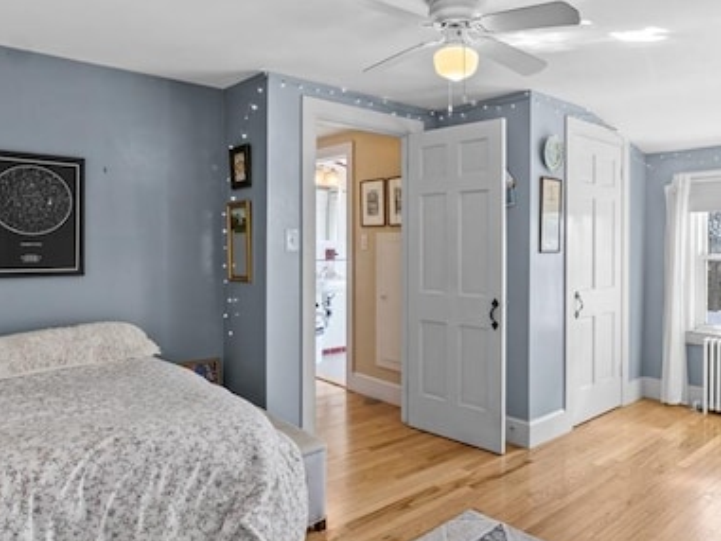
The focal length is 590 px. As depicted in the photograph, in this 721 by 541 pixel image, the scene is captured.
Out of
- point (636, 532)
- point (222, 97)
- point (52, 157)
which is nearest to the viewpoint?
point (636, 532)

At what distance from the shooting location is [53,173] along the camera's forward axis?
3.38 metres

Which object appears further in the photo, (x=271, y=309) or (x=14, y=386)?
(x=271, y=309)

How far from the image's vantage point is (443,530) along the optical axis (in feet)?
8.82

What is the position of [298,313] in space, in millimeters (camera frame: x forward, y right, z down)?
(3650, -364, 266)

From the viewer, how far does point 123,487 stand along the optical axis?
1.92m

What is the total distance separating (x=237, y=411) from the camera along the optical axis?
7.43 feet

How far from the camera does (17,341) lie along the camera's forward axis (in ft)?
9.85

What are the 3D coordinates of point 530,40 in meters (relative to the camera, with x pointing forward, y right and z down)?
(2.80, 0.83, -1.11)

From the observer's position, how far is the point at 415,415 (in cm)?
426

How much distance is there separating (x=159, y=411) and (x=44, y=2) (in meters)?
1.75

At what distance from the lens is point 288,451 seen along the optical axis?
2.28 meters

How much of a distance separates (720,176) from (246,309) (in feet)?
12.2

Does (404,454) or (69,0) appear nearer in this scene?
(69,0)

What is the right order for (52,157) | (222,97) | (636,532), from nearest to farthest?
(636,532) → (52,157) → (222,97)

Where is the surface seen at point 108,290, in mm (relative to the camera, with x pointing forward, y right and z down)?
(3549, -1408, 122)

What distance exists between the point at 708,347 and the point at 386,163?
3077mm

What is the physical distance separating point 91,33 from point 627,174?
12.4 ft

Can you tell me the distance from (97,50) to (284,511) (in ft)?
8.19

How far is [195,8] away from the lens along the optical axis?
2635 millimetres

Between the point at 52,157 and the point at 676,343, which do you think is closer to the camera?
the point at 52,157

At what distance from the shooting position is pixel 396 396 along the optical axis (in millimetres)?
4999

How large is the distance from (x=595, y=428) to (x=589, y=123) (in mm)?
2227
